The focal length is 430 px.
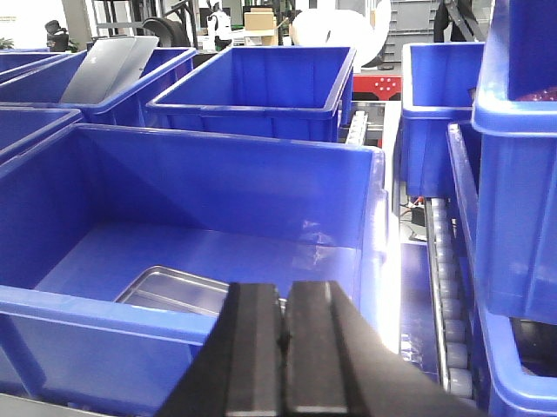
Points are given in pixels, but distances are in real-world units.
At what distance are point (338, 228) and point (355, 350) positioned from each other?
550 millimetres

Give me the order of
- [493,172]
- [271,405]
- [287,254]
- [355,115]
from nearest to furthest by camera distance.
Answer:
[271,405], [493,172], [287,254], [355,115]

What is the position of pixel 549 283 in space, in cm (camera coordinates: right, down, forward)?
(19.3, 6.4, 30.2)

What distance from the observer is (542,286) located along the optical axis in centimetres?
30.5

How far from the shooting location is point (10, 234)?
1.761 feet

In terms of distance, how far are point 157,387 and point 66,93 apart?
74.2cm

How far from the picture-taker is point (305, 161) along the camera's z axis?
1.933 feet

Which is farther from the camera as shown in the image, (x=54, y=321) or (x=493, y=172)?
(x=54, y=321)

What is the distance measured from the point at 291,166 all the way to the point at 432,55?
60.5 centimetres

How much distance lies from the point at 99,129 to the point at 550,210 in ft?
1.93

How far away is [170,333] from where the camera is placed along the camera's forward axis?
0.32 meters

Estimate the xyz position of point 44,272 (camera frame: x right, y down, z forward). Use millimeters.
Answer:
(-320, 110, 593)

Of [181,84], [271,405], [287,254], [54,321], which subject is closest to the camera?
[271,405]

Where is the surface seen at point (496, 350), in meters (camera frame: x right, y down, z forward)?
(0.155, 0.111, 0.301)

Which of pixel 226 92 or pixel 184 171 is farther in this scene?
pixel 226 92

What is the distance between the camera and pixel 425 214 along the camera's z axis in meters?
0.76

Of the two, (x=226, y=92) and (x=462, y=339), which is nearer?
(x=462, y=339)

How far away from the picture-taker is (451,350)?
49.8 cm

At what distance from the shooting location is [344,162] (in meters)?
0.58

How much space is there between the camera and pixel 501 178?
275 mm

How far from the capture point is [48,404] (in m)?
0.42

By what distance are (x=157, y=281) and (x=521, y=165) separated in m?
0.46

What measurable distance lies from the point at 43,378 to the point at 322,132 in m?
0.51
